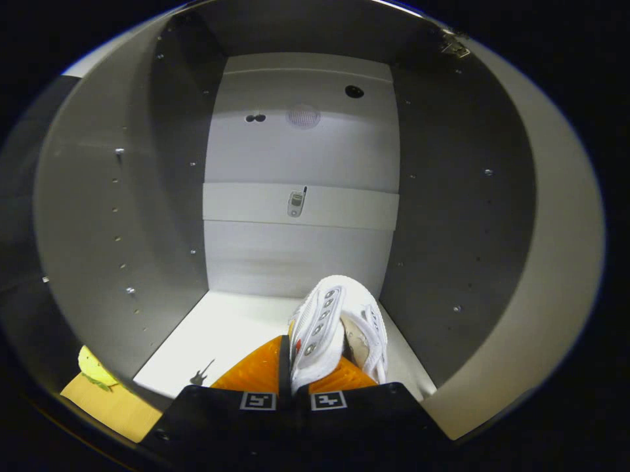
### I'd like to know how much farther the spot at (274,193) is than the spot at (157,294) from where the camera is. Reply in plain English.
Approximately 13.5 cm.

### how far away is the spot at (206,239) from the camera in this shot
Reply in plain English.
Somewhere near 35.7 cm.

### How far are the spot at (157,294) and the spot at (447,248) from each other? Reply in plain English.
Estimated: 35.3 cm.

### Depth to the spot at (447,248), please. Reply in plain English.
The depth is 20.5 cm.

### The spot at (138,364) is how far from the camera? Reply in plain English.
13.4 cm or so.

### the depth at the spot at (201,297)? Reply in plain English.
Its depth is about 34.1 cm.

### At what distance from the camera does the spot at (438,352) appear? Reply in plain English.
Around 17.4 cm.

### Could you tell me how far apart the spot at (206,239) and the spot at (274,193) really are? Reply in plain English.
That's roughly 15.8 cm.

